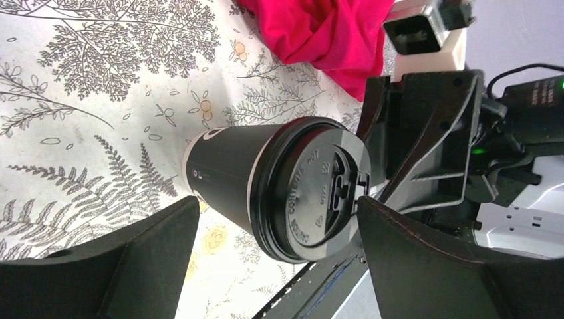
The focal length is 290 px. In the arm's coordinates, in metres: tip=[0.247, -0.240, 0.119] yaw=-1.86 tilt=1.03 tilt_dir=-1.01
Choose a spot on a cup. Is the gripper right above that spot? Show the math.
Cup: at (279, 174)
Where the gripper would land: (279, 198)
Error right in the image ≈ -0.006 m
Error up in the image ≈ 0.015 m
Image right, in the arm's axes = (cos(yaw), sin(yaw)) = (cos(-1.86), sin(-1.86)) = (-0.285, -0.958)
Image up, in the arm's axes = (-sin(yaw), cos(yaw)) = (0.958, -0.285)
Move = error right * image right + error up * image up = -0.006 * (-0.285, -0.958) + 0.015 * (0.958, -0.285) = (0.016, 0.001) m
New position = tip + move = (0.247, -0.240) + (0.016, 0.001) = (0.263, -0.239) m
Length of the move = sqrt(0.016^2 + 0.001^2) = 0.016 m
Lined up (within 0.02 m)? 0.016 < 0.02, so yes
